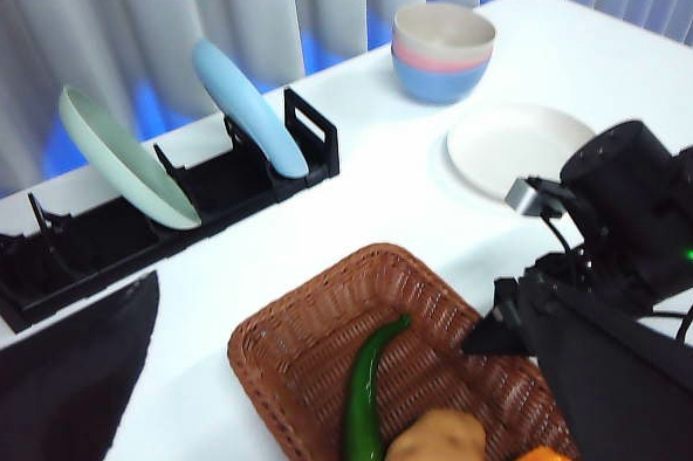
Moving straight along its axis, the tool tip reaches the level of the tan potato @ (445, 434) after 181 mm.
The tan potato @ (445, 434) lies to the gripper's right.
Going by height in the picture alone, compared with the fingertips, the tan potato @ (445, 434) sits lower.
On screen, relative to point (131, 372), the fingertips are higher.
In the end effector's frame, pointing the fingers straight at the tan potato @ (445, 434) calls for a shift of 75 mm right and 234 mm down.
